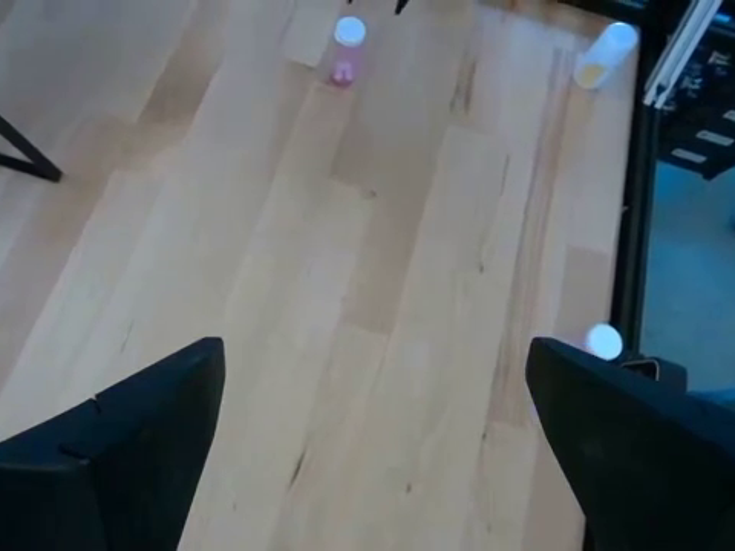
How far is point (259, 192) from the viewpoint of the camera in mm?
449

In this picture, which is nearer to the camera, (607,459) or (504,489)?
(607,459)

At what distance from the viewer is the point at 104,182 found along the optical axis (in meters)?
0.427

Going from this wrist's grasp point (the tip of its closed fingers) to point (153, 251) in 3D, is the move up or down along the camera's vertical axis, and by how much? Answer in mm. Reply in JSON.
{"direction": "up", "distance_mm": 41}

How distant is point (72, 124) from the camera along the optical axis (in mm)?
439

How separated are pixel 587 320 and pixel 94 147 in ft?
1.565

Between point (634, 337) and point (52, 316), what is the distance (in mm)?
504

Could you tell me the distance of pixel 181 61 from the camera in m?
0.480

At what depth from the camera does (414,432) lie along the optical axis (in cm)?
40.4

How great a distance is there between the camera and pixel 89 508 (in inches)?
2.27

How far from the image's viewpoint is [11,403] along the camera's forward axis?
359 millimetres

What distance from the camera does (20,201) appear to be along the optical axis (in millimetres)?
409

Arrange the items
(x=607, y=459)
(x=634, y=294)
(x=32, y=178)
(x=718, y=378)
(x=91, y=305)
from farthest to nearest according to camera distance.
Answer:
(x=718, y=378)
(x=634, y=294)
(x=32, y=178)
(x=91, y=305)
(x=607, y=459)

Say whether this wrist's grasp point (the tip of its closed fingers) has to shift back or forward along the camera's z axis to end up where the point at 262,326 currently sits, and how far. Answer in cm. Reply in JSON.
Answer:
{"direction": "forward", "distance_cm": 30.0}

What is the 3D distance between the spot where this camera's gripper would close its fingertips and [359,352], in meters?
0.311

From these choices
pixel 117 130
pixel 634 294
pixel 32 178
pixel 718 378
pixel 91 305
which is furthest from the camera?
pixel 718 378

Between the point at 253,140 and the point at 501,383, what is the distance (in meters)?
0.315

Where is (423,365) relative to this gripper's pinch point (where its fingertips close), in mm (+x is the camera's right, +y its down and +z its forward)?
(45, 56, 313)

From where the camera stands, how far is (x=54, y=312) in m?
0.385

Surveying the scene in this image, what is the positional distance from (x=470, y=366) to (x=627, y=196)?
251 mm

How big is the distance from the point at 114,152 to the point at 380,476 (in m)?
0.368

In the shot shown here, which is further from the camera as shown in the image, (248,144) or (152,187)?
(248,144)

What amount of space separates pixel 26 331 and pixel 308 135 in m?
0.300

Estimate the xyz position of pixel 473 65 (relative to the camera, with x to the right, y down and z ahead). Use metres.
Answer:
(0.112, -0.224, 0.536)

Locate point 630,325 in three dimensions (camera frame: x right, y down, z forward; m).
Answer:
(0.237, 0.045, 0.466)

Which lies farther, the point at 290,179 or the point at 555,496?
the point at 290,179

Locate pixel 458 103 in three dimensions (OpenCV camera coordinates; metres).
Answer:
(0.092, -0.177, 0.517)
